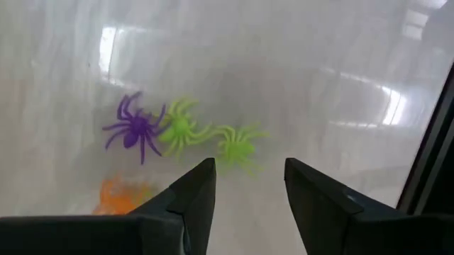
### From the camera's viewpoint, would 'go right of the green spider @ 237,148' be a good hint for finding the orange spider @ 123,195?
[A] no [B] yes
[A]

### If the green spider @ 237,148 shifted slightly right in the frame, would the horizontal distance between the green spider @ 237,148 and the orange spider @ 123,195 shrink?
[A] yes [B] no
[B]

